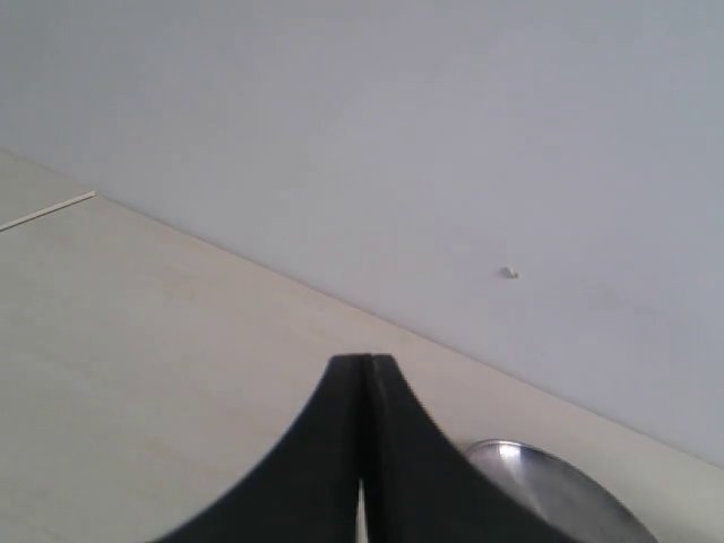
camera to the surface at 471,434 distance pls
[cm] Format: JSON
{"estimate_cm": 56.6}
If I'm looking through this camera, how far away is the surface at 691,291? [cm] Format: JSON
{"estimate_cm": 67.4}
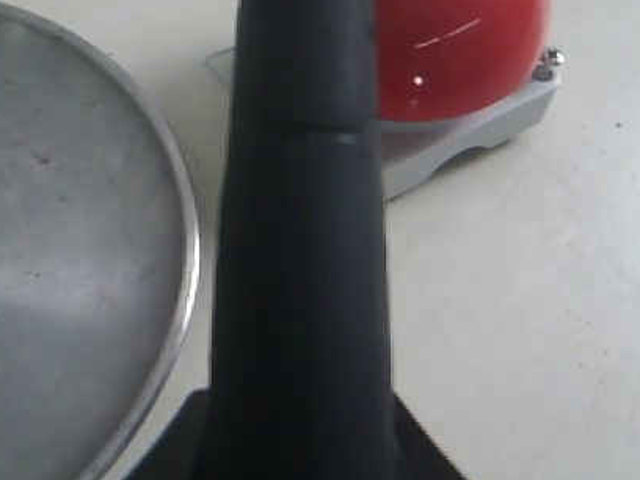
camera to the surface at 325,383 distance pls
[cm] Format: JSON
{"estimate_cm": 7.6}
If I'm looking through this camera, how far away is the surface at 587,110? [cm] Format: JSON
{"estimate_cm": 29.3}
